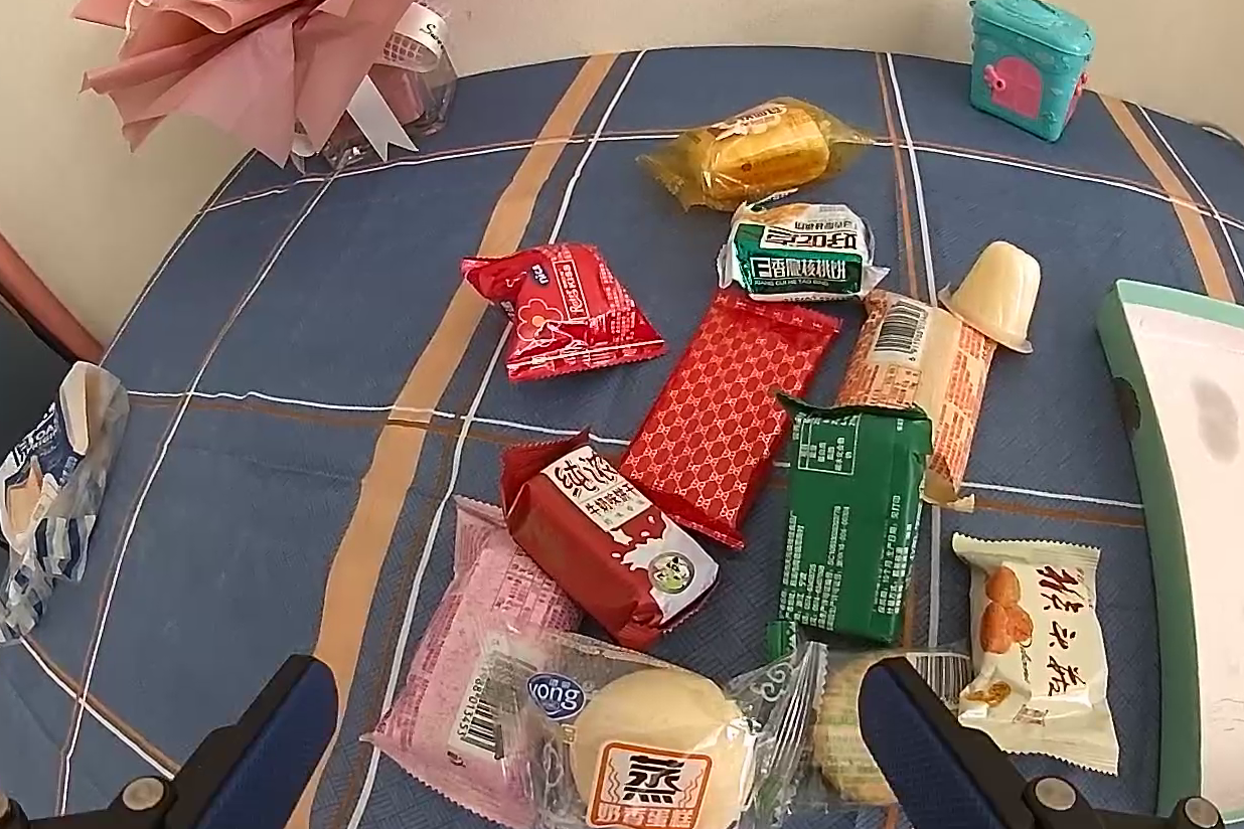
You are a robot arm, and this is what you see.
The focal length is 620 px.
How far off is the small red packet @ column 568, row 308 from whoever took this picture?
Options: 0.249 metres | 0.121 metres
0.249 metres
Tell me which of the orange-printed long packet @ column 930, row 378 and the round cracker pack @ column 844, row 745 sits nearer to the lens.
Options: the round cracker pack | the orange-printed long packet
the round cracker pack
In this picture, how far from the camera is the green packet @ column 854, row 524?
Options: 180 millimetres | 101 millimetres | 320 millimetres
180 millimetres
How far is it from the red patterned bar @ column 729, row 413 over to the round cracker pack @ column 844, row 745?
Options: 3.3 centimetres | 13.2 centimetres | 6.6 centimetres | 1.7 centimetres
13.2 centimetres
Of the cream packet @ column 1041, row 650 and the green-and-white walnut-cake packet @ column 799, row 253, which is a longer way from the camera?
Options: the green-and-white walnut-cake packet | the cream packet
the green-and-white walnut-cake packet
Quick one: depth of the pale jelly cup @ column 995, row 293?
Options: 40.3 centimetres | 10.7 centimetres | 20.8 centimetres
20.8 centimetres
